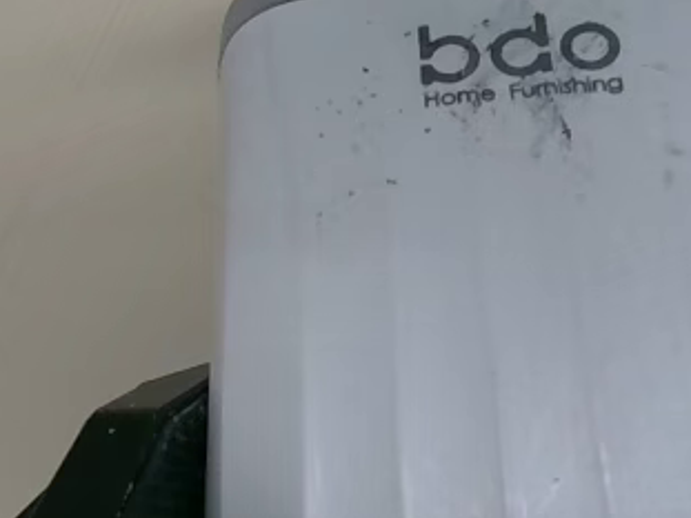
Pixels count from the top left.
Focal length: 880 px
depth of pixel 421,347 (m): 0.071
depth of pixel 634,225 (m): 0.073
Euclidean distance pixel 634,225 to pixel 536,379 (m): 0.016
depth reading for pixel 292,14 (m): 0.092
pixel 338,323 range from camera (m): 0.074
